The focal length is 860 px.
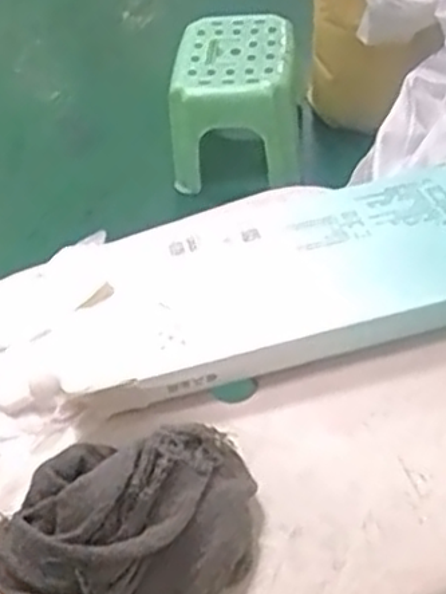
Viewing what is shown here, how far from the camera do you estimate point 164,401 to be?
46.0 cm

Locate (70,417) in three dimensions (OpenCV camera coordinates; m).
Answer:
(-0.080, 0.062, 0.455)

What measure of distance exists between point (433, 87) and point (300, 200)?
530mm

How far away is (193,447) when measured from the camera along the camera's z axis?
15.93 inches

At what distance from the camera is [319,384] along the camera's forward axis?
18.33 inches

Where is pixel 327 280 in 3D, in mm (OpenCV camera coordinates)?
(58, -9, 480)

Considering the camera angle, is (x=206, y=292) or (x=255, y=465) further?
(x=206, y=292)

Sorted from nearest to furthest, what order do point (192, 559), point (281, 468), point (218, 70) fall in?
1. point (192, 559)
2. point (281, 468)
3. point (218, 70)

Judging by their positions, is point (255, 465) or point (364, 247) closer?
point (255, 465)

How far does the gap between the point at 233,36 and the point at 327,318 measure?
93.3 centimetres

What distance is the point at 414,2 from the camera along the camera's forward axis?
1004mm

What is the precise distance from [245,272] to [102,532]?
0.186 metres

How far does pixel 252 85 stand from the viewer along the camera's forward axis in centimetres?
120.3

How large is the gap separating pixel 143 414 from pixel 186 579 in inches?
4.18

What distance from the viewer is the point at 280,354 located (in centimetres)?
45.1

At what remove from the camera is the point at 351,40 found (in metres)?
1.196

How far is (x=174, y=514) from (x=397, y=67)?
2.876 feet

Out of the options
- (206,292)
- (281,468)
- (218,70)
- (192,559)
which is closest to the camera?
(192,559)

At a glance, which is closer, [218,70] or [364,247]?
[364,247]

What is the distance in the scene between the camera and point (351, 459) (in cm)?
43.0

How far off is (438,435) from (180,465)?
133 millimetres

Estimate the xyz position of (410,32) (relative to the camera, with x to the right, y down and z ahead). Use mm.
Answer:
(232, -325, 1042)

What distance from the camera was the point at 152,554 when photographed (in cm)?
36.9
